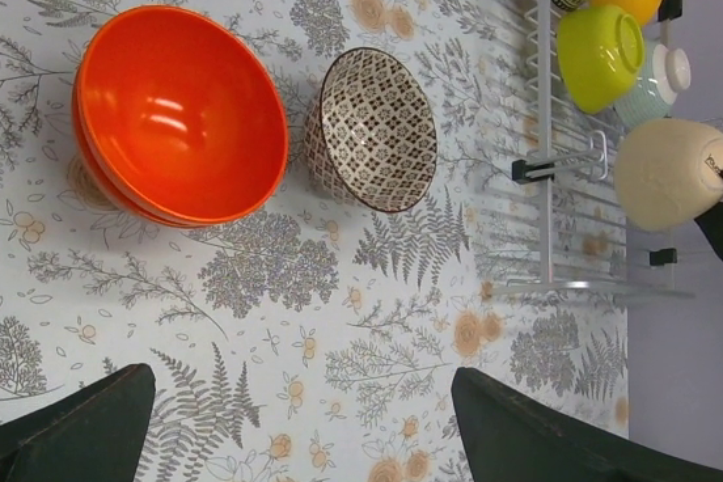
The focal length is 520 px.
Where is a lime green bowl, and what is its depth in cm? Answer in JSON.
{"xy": [600, 45], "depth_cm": 51.6}
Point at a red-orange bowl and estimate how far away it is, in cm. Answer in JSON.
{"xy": [114, 195], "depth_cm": 25.8}
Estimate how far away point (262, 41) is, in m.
0.379
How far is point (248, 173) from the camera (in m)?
0.293
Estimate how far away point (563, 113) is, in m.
0.636
